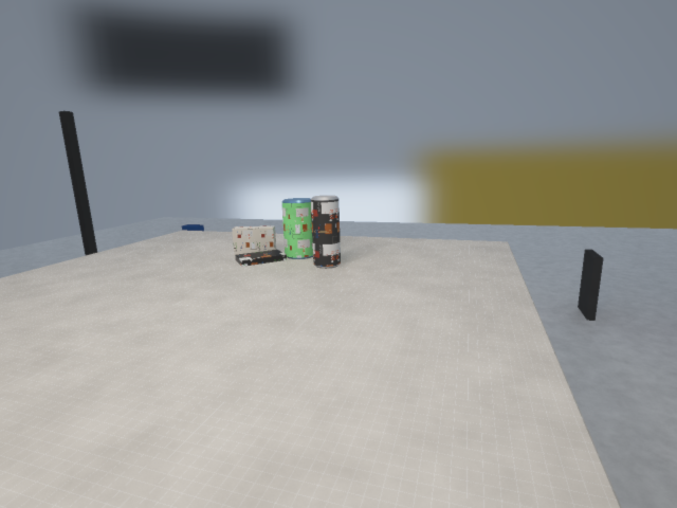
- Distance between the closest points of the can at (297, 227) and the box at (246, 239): 3 centimetres
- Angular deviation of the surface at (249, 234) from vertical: 2 deg
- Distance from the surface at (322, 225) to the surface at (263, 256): 15 centimetres
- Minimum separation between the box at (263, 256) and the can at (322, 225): 7 centimetres
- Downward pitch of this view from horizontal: 14 deg
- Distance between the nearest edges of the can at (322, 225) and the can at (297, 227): 4 centimetres
